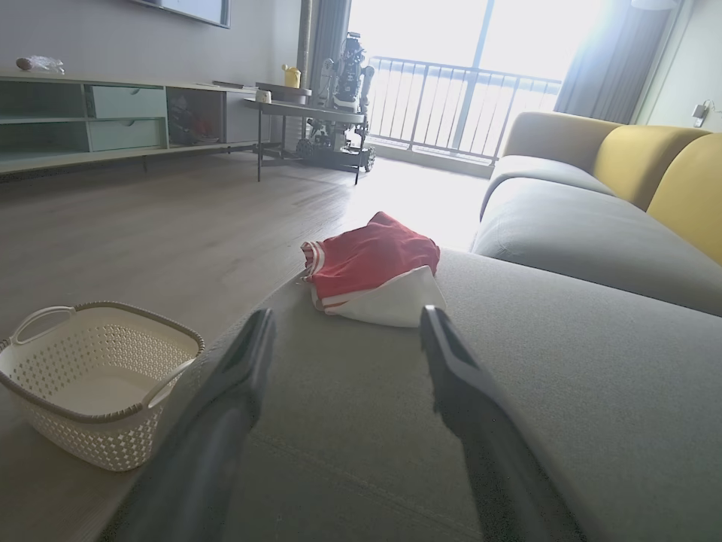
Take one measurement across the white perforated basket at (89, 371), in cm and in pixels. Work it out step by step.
True size: about 25.9 cm
Opposite edges: (49, 438), (130, 306)
Size in pixels = sqrt((130 - 49)^2 + (438 - 306)^2) = 155 px
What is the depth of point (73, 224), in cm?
144.3
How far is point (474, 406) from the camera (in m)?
0.074
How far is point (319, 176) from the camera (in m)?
2.808
